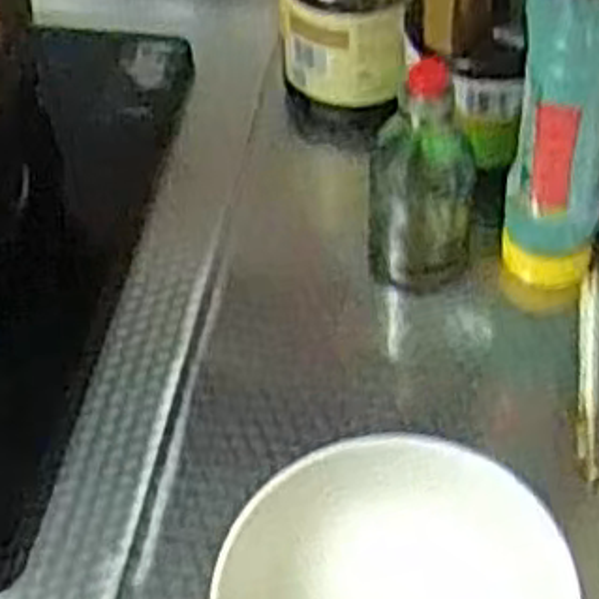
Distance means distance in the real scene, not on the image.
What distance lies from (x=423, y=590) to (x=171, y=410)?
0.634 feet

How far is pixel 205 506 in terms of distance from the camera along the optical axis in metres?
0.621

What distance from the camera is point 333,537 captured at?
53.7 cm

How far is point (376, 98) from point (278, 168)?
111 millimetres

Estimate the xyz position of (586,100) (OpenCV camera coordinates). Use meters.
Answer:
(0.143, -0.099, 0.576)

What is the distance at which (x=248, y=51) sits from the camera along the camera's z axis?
0.933m

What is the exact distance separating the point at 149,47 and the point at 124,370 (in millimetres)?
265

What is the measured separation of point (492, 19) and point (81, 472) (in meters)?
0.334

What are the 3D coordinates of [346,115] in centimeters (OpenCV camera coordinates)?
(3.2, -12.4, 78.9)

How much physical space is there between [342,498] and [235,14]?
1.615 ft

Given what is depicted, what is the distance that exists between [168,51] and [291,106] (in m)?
0.096

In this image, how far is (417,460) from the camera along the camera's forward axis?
0.535m

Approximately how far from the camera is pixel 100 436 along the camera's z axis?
2.119ft

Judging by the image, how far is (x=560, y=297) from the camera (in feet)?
2.296

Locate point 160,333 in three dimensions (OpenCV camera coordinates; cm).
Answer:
(-8.1, 2.0, 69.0)

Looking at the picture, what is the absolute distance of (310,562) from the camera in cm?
53.6

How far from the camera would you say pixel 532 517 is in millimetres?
522

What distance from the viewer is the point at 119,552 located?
1.976 ft
